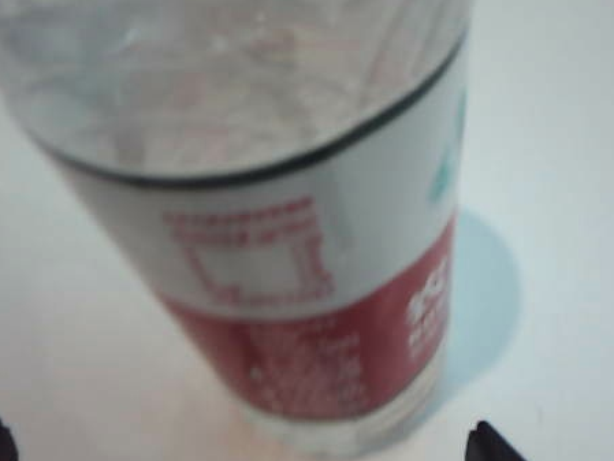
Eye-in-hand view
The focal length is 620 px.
Q1. which one closer to camera, the spot at pixel 71,432 or the spot at pixel 551,90?
A1. The spot at pixel 71,432

Q2. Determine whether the spot at pixel 609,385 or the spot at pixel 562,54 is closer to the camera.
A2. The spot at pixel 609,385

Q3. distance from camera to the spot at pixel 528,323? I need it in centimeters.
A3. Approx. 19 centimeters

Q4. Checking: how far is the spot at pixel 125,405 from my camera right now? I need it in centimeters.
A4. Approx. 19 centimeters

